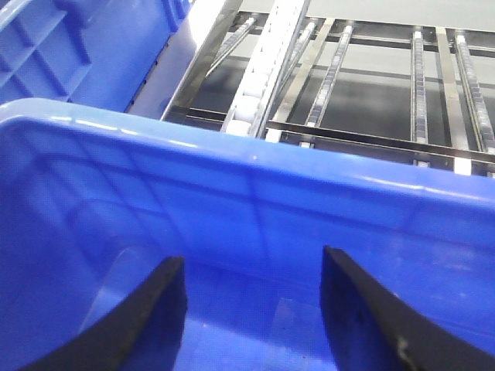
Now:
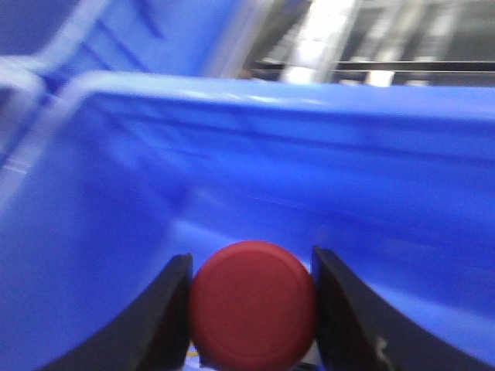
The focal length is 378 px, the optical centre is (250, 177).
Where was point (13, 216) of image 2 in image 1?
out of view
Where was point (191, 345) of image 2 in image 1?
on the gripper
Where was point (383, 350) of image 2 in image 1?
on the gripper
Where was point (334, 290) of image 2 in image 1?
on the gripper
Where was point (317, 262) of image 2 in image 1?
on the gripper
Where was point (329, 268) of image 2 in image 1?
on the gripper
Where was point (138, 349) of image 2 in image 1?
on the gripper
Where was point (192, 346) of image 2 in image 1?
on the gripper
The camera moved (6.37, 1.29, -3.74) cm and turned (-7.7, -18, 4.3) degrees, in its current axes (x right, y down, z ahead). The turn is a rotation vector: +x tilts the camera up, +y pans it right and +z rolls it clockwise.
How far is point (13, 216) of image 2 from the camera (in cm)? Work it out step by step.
Match in image 1: out of view, so can't triangulate
Depth ≈ 26.1 cm
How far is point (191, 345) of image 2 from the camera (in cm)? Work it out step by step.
Match in image 1: it moves with the camera, so can't triangulate
Depth ≈ 10.3 cm
